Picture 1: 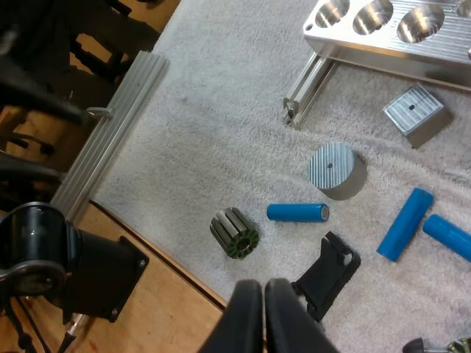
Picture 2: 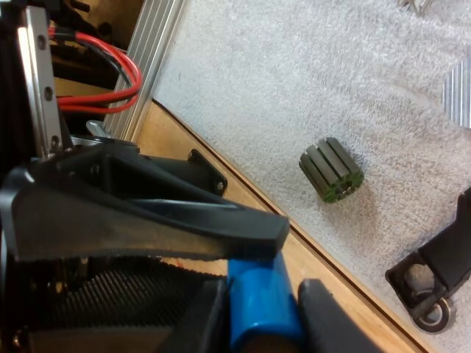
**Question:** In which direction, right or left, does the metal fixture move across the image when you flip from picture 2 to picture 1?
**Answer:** Right

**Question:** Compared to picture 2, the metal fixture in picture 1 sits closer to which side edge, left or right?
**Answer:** Right

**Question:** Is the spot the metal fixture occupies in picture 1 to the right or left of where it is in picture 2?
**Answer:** Right

